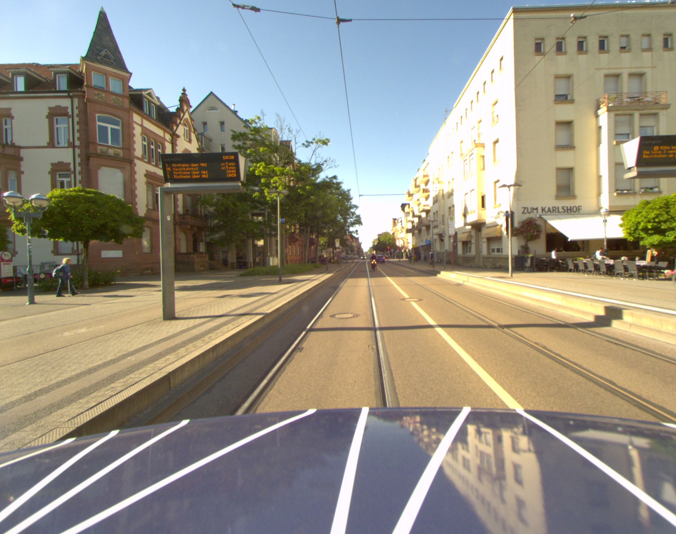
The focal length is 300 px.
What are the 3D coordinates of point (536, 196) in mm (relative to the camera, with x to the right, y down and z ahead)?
(14072, -4938, 19718)

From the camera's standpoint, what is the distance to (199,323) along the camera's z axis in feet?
22.9

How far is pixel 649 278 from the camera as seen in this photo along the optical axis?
1222cm

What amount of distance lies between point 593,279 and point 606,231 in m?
5.78

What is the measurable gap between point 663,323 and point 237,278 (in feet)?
71.0

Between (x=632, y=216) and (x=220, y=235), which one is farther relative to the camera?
(x=220, y=235)

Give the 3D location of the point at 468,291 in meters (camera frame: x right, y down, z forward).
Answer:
(5.53, 1.03, 12.15)

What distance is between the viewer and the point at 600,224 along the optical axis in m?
17.9

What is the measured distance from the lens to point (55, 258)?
78.6 feet

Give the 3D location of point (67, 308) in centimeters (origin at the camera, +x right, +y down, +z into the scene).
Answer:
(-934, 142, 1148)

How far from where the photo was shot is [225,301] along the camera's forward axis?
10265 mm

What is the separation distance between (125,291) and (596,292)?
20046mm

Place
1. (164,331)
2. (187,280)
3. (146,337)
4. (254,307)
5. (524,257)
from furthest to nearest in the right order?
(187,280)
(524,257)
(254,307)
(164,331)
(146,337)

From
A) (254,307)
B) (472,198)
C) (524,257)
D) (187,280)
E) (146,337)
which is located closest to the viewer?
(146,337)

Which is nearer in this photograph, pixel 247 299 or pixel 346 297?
pixel 247 299

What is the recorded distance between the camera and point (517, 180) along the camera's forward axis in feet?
65.3

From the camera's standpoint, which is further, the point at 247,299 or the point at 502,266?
the point at 502,266

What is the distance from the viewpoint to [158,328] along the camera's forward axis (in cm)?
675

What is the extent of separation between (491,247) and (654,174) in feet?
70.0

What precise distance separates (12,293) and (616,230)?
34316mm

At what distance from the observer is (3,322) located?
9.41m

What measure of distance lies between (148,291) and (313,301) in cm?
998

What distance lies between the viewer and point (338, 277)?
67.9 ft
